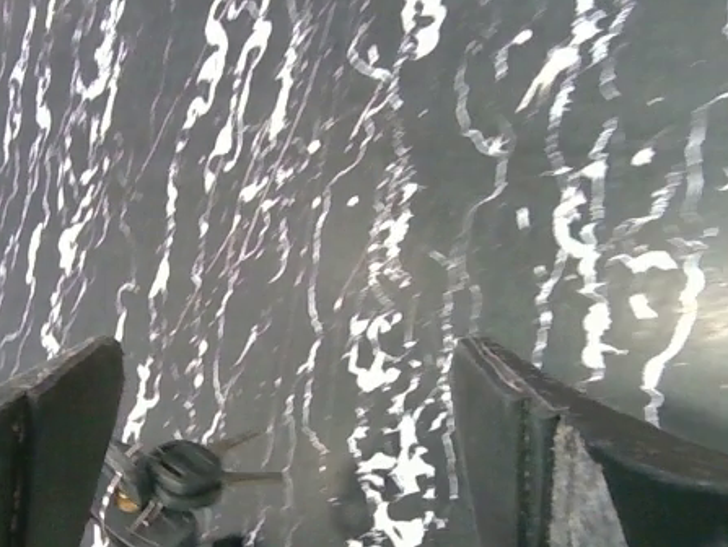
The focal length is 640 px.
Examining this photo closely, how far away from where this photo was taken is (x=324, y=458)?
36.4 cm

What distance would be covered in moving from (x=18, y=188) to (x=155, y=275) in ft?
0.737

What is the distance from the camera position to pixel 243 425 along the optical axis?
15.69 inches

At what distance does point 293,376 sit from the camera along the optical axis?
0.383 meters

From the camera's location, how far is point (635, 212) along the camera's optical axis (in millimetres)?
295

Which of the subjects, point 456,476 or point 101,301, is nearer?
point 456,476

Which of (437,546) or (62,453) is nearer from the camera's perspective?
(62,453)

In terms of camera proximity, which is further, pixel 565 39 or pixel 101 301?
pixel 101 301

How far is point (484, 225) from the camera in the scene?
1.089 ft

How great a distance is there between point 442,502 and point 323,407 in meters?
0.086

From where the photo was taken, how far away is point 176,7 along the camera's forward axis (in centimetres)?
48.9

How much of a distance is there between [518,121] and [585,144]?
3.6cm

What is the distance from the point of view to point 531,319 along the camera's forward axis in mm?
313

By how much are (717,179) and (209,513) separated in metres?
0.340

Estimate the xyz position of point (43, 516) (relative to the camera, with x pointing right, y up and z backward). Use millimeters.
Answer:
(-49, -37, -94)

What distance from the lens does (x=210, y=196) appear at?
17.34 inches

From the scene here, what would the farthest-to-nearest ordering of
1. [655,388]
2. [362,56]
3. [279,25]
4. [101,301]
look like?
[101,301], [279,25], [362,56], [655,388]

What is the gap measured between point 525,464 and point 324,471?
28.3 cm

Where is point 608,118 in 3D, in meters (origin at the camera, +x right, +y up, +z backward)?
(0.114, 0.073, -0.307)

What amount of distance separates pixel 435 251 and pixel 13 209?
440 mm

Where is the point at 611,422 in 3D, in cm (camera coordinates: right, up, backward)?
(3.5, -2.1, -9.4)

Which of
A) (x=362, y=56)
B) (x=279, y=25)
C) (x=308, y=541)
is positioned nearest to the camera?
(x=308, y=541)

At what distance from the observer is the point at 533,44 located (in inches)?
13.04
